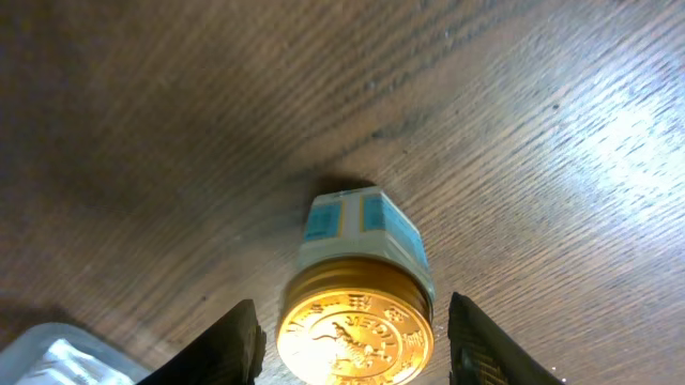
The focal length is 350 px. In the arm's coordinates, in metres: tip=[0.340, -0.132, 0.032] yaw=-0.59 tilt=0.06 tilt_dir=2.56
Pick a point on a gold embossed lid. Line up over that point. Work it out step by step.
Gold embossed lid: at (355, 335)
Going straight down, the gripper lands at: (338, 318)
Error right in the image ≈ 0.005 m
Error up in the image ≈ 0.000 m
Image right, in the arm's axes = (cos(yaw), sin(yaw)) = (cos(-0.59), sin(-0.59)) = (0.831, -0.556)
Image up, in the arm's axes = (-sin(yaw), cos(yaw)) = (0.556, 0.831)
Move = error right × image right + error up × image up = 0.005 × (0.831, -0.556) + 0.000 × (0.556, 0.831) = (0.004, -0.003) m
New position = tip + move = (0.340, -0.132) + (0.004, -0.003) = (0.344, -0.135) m
Distance to move = √(0.004² + (-0.003)²) = 0.005 m
Lined up before moving (within 0.02 m)? 0.005 < 0.02, so yes
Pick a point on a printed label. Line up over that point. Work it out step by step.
Printed label: at (324, 214)
Going straight down, the gripper lands at: (338, 318)
Error right in the image ≈ -0.006 m
Error up in the image ≈ 0.016 m
Image right, in the arm's axes = (cos(yaw), sin(yaw)) = (cos(-0.59), sin(-0.59)) = (0.831, -0.556)
Image up, in the arm's axes = (-sin(yaw), cos(yaw)) = (0.556, 0.831)
Move = error right × image right + error up × image up = -0.006 × (0.831, -0.556) + 0.016 × (0.556, 0.831) = (0.004, 0.017) m
New position = tip + move = (0.340, -0.132) + (0.004, 0.017) = (0.344, -0.115) m
Distance to move = √(0.004² + 0.017²) = 0.017 m
Lined up before moving (within 0.02 m)? 0.017 < 0.02, so yes
